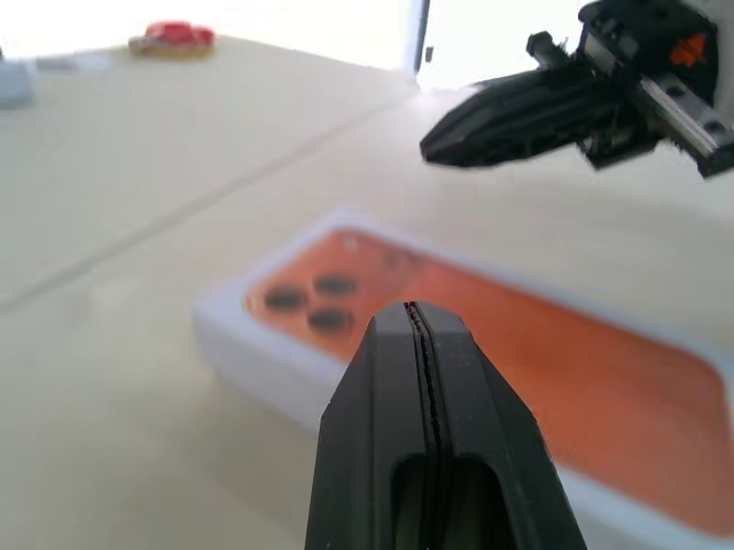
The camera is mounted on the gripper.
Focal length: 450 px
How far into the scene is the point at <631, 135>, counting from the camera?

18.4 cm

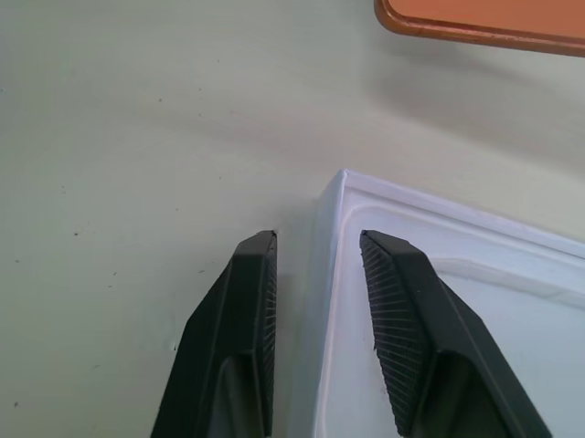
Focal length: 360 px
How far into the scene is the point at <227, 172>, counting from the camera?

13.0 cm

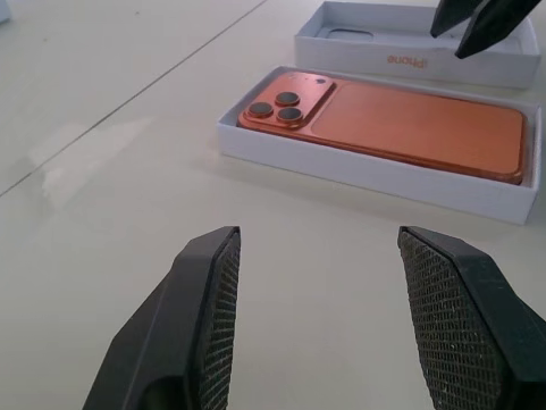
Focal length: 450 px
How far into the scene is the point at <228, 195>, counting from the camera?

24.8 cm

